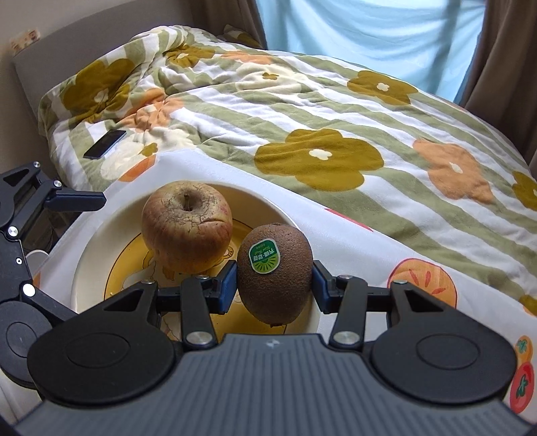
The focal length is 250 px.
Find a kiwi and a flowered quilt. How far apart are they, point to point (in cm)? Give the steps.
Kiwi: at (273, 294), depth ≈ 11.8 cm
Flowered quilt: at (379, 150), depth ≈ 59.2 cm
Gap in the image plane ≈ 33.4 cm
Depth gap = 59.2 - 11.8 = 47.4 cm
Straight-line distance = sqrt(gap in the image plane^2 + depth gap^2) = sqrt(33.4^2 + 47.4^2) = 58.0 cm
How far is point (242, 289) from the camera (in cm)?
12.5
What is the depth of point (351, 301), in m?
0.078
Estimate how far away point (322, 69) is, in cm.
93.8
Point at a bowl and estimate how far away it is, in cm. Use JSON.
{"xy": [116, 259], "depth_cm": 19.7}
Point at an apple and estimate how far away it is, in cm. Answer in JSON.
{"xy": [187, 221], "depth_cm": 15.9}
